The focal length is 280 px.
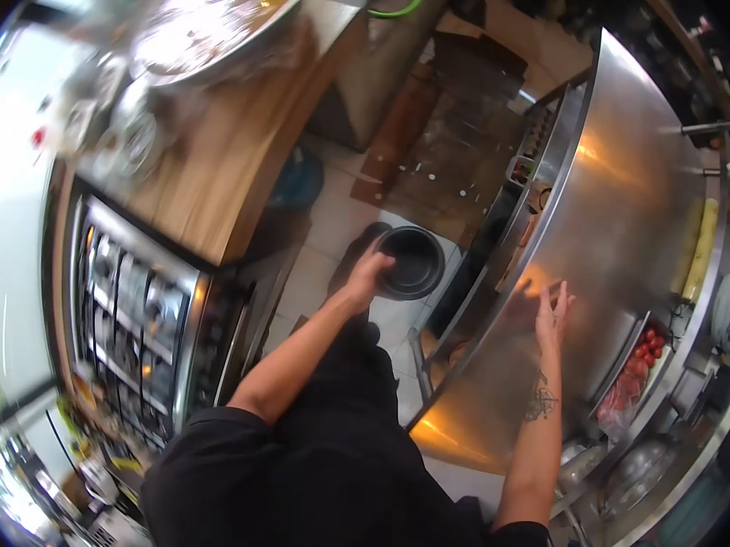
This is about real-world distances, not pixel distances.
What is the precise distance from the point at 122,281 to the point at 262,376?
1.712ft

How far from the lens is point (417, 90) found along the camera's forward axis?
1125mm

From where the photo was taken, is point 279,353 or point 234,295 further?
point 234,295

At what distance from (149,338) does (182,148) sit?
49.1 centimetres

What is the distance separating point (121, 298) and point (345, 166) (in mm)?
1058

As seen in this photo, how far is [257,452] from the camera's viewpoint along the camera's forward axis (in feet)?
0.63

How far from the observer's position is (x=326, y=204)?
4.282 ft

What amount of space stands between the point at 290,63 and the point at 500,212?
3.124 ft

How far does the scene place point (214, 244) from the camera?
436 millimetres

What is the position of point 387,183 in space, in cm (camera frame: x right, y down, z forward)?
(10.4, -41.4, 125.2)

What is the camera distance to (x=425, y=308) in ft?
4.36

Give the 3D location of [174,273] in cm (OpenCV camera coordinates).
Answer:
(-41.4, -0.2, 51.1)

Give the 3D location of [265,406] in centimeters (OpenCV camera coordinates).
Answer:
(-14.9, 19.9, 36.9)

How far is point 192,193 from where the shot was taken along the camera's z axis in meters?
0.42

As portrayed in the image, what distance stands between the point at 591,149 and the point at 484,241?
58.4cm

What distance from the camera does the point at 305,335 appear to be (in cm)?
44.6

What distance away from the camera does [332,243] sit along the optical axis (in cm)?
132.6

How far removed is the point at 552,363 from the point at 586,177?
512mm

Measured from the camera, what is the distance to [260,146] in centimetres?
40.3
